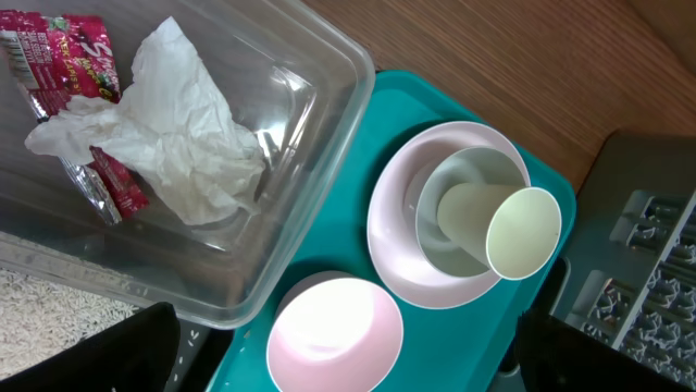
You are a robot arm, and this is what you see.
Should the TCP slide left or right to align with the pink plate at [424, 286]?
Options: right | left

right

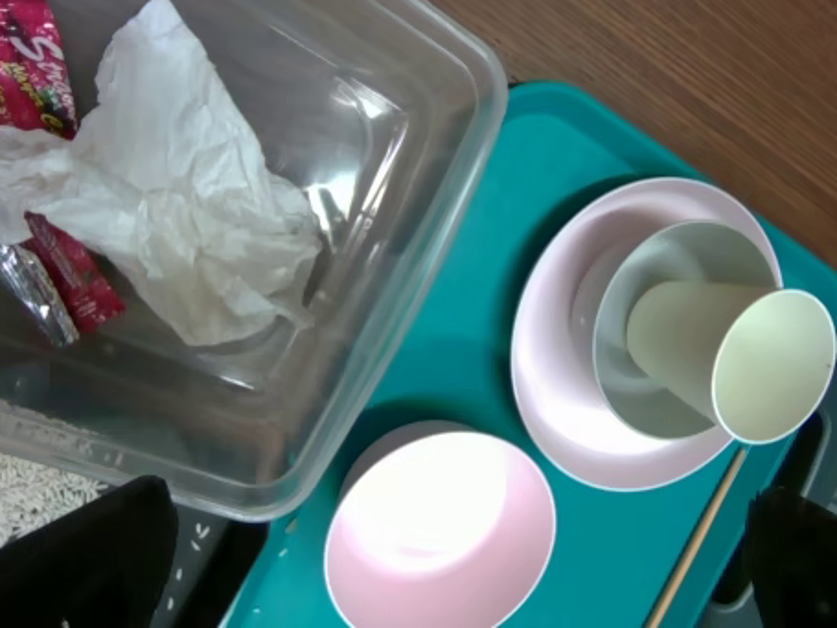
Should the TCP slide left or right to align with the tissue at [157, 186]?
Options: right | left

left

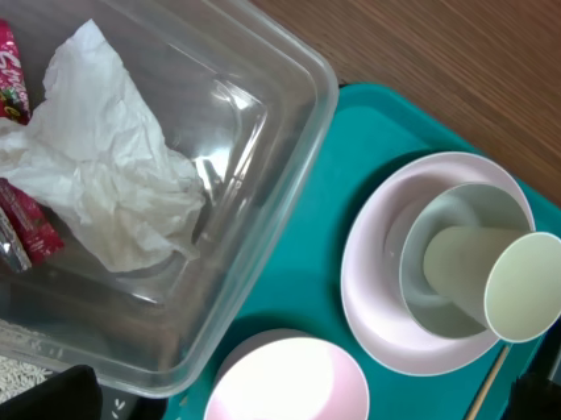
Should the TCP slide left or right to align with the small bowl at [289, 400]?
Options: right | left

left

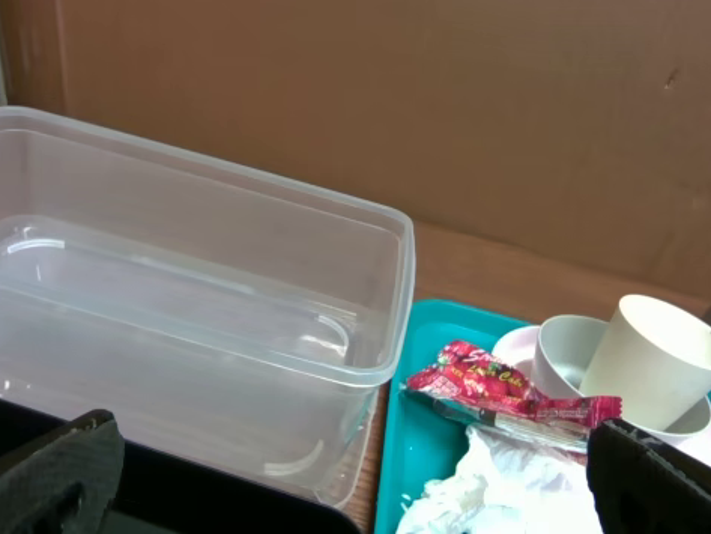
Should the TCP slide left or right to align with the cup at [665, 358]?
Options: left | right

right

